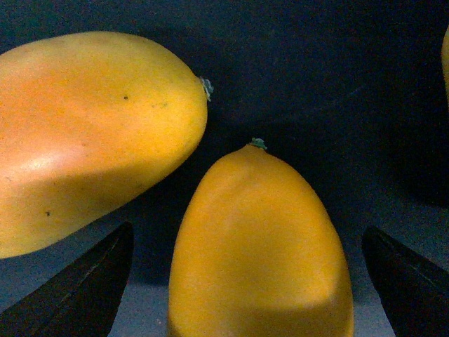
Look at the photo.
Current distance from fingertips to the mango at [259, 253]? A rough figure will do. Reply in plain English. The mango at [259, 253] is 3 cm away.
